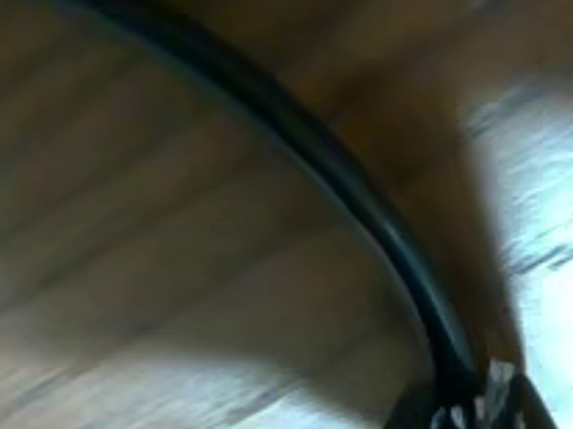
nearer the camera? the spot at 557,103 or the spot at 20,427 The spot at 557,103
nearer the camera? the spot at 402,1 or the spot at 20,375 The spot at 402,1
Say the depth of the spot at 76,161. 0.085 m
